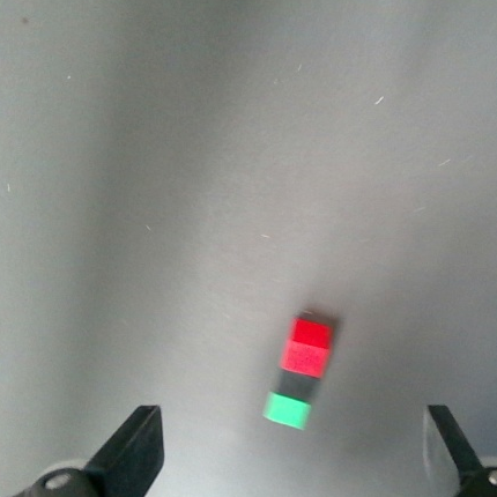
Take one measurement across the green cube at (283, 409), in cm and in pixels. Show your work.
True size ≈ 3.8 cm
Edge pixels: (267, 405), (307, 417)
Size in pixels = √((307 − 267)² + (417 − 405)²) = 42 px
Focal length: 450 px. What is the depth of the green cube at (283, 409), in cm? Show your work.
Depth = focal length × true size ÷ size in pixels = 450 × 3.8 ÷ 42 = 40.7 cm
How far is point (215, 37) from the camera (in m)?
0.327
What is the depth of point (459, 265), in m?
0.383
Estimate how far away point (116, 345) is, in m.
0.447
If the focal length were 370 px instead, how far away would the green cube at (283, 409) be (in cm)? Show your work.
Depth = focal length × true size ÷ size in pixels = 370 × 3.8 ÷ 42 = 33.5 cm
